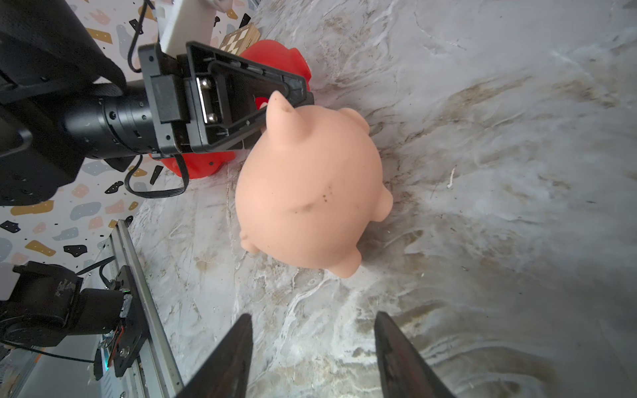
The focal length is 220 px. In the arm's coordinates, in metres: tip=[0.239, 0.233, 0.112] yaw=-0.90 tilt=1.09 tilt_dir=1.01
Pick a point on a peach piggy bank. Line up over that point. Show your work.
Peach piggy bank: pixel (313, 192)
Where the gripper would land: (386, 330)
Error right in the image ≈ 0.001 m
Error up in the image ≈ 0.058 m
Image right, in the arm's axes = (cos(yaw), sin(yaw)) = (cos(-0.90), sin(-0.90)) = (0.622, -0.783)
Image up, in the arm's axes = (-sin(yaw), cos(yaw)) = (0.783, 0.622)
Move = error right × image right + error up × image up = 0.001 × (0.622, -0.783) + 0.058 × (0.783, 0.622) = (0.046, 0.035) m
Target = tip + move = (0.239, 0.233) + (0.046, 0.035) = (0.285, 0.268) m
Length of the move = √(0.046² + 0.035²) = 0.058 m
Lined up before moving (within 0.02 m)? 0.058 ≥ 0.02, so no
